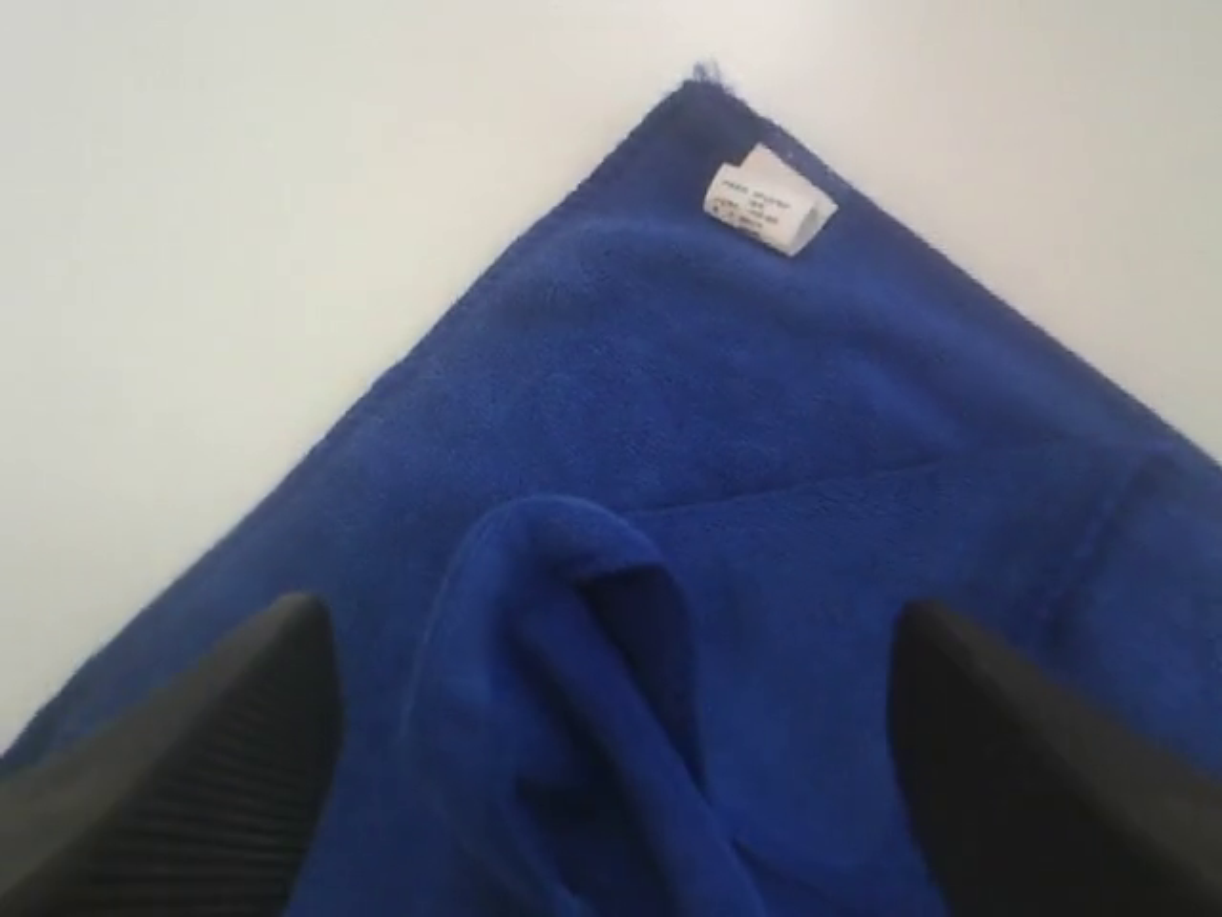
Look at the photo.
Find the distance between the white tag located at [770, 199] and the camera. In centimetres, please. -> 23.1 cm
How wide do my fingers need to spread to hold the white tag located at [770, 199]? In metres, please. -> 0.020 m
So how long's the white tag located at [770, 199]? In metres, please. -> 0.030 m
